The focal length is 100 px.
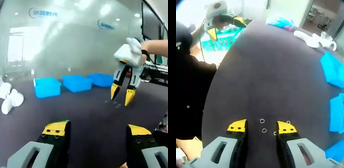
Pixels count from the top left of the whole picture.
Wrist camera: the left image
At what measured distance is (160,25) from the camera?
82.0 cm

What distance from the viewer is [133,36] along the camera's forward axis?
1.127 meters

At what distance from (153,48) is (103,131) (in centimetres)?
31.1

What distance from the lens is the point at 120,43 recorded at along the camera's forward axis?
1.015 m

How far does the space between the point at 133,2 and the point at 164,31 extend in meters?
0.680

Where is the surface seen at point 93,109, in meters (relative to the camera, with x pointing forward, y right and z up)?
(0.300, 0.030, -0.082)

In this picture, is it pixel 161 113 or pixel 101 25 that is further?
pixel 101 25

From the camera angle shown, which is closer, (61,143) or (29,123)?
(61,143)

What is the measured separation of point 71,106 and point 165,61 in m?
3.663

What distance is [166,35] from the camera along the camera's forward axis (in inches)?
84.85

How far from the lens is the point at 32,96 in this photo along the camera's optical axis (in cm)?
38.1

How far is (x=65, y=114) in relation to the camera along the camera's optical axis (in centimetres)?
27.0

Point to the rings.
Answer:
(116, 105)

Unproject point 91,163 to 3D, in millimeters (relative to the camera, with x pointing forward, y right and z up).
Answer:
(119, 5, -131)

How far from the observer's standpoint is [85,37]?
30.92 inches

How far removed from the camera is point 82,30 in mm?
752

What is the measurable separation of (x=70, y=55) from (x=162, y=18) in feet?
9.954

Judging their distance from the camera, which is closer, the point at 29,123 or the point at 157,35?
the point at 29,123
